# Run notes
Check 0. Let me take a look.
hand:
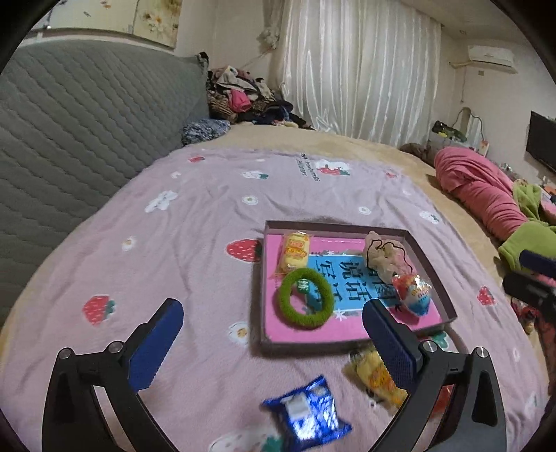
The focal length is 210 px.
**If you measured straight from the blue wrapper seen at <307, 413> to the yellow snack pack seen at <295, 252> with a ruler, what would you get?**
9.0in

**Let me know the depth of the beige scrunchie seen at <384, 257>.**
12.3in

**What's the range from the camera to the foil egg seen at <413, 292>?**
10.0in

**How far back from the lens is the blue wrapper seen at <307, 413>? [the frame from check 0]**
6.0in

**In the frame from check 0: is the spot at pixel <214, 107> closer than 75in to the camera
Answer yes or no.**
yes

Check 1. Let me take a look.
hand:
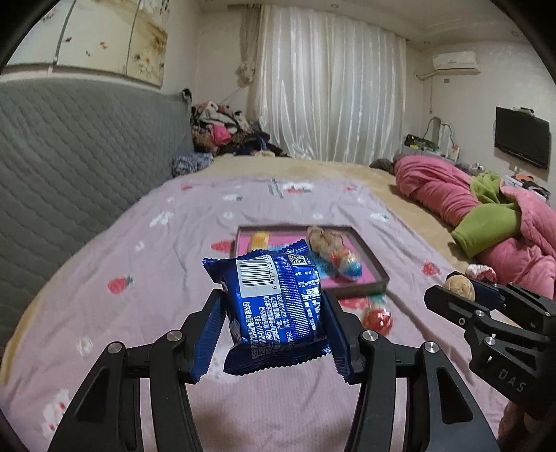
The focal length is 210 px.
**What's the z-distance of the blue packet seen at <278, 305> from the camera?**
4.1in

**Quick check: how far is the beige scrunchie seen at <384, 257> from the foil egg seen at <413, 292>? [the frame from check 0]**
3.1in

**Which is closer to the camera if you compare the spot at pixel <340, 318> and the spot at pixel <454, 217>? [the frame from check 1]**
the spot at pixel <340, 318>

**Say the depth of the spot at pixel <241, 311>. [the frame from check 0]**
10.7in

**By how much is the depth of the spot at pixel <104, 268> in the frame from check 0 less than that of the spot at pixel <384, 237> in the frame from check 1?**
11.7in

